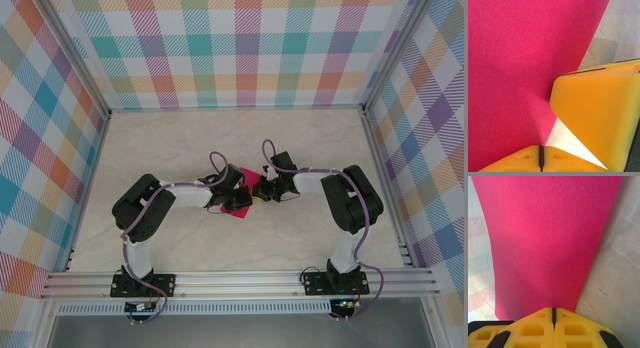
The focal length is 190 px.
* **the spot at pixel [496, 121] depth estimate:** 75 mm
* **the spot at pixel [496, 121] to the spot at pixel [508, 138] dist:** 11 mm
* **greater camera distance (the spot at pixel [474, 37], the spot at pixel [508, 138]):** the spot at pixel [508, 138]
